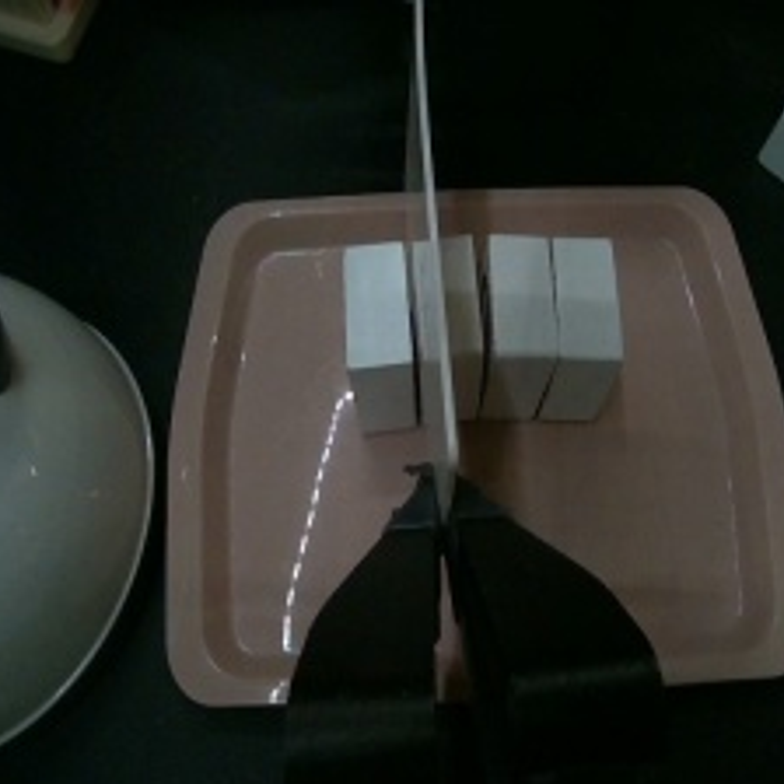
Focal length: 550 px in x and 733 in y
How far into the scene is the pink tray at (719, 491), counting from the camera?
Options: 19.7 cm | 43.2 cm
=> 19.7 cm
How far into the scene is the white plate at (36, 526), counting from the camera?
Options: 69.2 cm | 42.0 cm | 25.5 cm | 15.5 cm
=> 15.5 cm
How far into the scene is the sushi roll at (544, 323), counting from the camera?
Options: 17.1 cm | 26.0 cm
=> 17.1 cm
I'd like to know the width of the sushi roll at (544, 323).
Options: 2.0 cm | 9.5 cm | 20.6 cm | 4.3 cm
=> 2.0 cm
